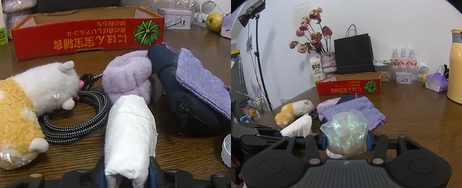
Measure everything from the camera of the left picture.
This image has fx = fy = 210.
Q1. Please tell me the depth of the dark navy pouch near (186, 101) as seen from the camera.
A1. ~18cm

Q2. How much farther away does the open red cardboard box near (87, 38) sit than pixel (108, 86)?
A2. ~20cm

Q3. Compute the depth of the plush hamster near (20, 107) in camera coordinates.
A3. ~17cm

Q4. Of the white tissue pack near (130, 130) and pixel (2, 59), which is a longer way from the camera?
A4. pixel (2, 59)

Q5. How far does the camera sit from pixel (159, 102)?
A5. ~26cm

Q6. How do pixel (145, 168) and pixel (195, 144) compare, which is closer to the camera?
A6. pixel (145, 168)

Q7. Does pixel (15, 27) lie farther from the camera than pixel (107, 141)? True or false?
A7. true

